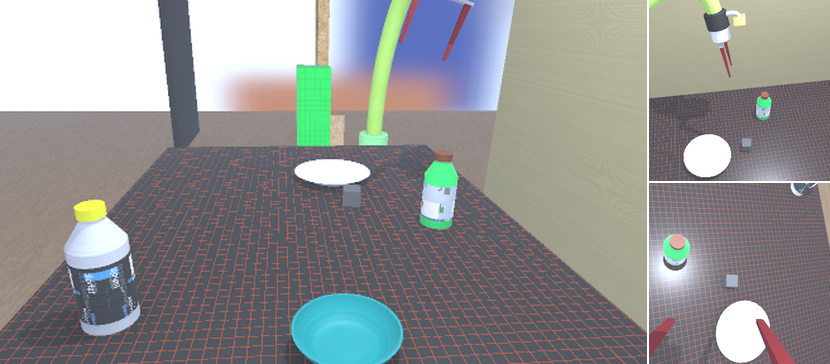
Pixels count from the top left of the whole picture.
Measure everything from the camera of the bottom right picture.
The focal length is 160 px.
Operator: How far left or right should I steer the arm to line up with the bottle at pixel 676,249?
[a] left: 3.6 inches [b] right: 3.6 inches
Robot: a
Operator: how far from the cube at pixel 730,280 are the gripper tips right now
[a] 11.4 inches [b] 21.6 inches
Robot: a
Operator: Looking at this wrist-camera photo, should the end effector go up or down to be pointed right at the bottle at pixel 676,249?
[a] down [b] up
Robot: b
Operator: how far left-right is the plate at pixel 741,331 relative to the hand
[a] left: 2.2 inches [b] right: 2.2 inches
Robot: b
